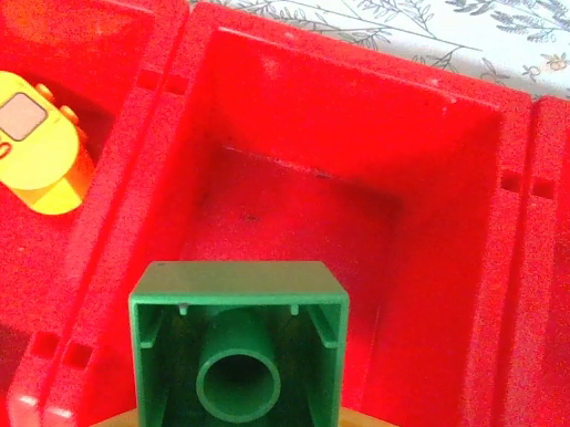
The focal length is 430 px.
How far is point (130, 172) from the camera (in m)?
0.133
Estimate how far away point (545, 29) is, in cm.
24.5
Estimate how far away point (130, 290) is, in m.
0.134
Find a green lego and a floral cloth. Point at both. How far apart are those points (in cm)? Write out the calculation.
Green lego: at (239, 340), depth ≈ 6.5 cm
Floral cloth: at (519, 44), depth ≈ 24.2 cm
Difference in the image plane ≈ 21.2 cm
Depth difference = 24.2 − 6.5 = 17.7 cm
Straight-line distance = √(difference in the image plane² + depth difference²) = √(21.2² + 17.7²) = 27.6 cm
